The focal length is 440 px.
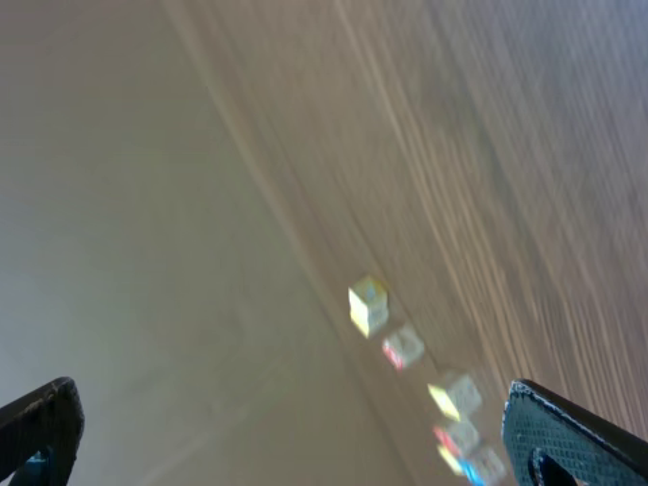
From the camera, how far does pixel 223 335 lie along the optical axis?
2.165ft

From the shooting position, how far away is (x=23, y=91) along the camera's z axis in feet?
1.67

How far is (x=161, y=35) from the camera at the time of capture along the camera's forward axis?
22.36 inches

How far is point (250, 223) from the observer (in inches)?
25.75

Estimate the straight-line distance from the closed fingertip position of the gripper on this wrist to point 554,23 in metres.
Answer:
0.18

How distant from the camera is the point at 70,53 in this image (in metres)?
0.53

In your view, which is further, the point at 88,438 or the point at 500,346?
the point at 88,438

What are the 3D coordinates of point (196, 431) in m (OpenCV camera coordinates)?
(-0.197, 0.289, 0.659)

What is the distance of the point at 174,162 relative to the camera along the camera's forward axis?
1.959 ft

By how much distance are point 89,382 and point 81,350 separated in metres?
0.05

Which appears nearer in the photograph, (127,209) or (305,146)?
(305,146)

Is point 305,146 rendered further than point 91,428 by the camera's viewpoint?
No

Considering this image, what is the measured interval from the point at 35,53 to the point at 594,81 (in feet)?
1.95

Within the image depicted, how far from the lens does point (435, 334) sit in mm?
427

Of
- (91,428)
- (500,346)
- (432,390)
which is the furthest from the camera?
(91,428)

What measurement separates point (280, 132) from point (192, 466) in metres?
0.53

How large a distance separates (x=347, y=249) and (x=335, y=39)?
240 millimetres

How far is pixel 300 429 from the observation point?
0.74 m

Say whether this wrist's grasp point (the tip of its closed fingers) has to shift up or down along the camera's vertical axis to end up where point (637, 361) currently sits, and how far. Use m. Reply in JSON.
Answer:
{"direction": "down", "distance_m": 0.028}

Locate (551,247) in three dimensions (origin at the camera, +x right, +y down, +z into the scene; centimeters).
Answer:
(12.4, 0.3, 24.9)

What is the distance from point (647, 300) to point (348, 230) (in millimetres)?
274

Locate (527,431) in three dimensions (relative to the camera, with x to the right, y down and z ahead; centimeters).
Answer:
(4.0, 3.7, 9.0)

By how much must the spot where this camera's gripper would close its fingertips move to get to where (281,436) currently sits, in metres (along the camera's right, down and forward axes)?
(-0.064, 0.288, 0.630)

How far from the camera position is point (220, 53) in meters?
0.47

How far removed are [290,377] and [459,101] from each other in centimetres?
57.5

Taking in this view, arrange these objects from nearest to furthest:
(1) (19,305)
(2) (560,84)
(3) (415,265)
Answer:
(2) (560,84)
(3) (415,265)
(1) (19,305)

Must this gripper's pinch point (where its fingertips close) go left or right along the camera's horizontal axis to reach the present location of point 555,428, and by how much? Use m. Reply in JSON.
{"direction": "right", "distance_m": 0.049}
